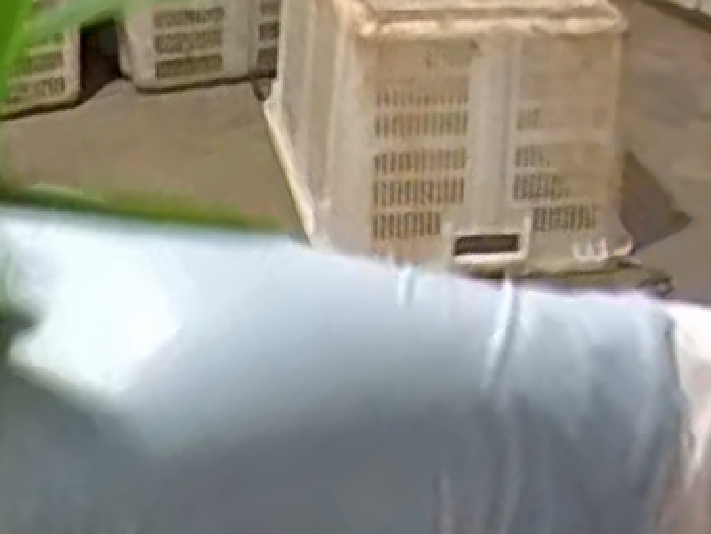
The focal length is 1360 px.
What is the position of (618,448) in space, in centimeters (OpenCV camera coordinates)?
(4.1, 2.8, 21.1)

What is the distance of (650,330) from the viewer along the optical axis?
220 mm

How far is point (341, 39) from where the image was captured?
5.713 ft

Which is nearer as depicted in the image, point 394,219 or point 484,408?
point 484,408

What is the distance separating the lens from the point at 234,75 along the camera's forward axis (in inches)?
90.72

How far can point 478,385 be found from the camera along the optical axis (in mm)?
208

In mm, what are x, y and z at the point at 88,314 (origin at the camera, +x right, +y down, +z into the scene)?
(-41, 7, 208)

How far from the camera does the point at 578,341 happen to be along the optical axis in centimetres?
21.6

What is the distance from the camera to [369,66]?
1.675 meters

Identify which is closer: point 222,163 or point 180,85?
point 222,163

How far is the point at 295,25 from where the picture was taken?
204.7cm

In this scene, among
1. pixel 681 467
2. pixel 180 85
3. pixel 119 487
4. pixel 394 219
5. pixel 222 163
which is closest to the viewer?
pixel 119 487

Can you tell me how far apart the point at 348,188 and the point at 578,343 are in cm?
153.9

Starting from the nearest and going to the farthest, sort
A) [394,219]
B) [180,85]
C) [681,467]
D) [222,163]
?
[681,467] → [394,219] → [222,163] → [180,85]

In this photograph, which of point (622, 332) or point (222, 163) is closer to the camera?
point (622, 332)

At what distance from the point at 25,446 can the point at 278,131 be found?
6.366 ft

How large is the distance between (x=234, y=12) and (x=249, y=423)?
6.861 feet

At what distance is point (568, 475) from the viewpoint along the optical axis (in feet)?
0.694

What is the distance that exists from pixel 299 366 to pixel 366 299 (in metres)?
0.018

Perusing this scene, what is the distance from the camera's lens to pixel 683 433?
0.215 meters

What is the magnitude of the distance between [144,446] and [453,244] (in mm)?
1583

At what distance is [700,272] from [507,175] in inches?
12.42

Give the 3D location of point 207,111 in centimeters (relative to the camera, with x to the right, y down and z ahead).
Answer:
(-24.1, -25.2, 220.3)
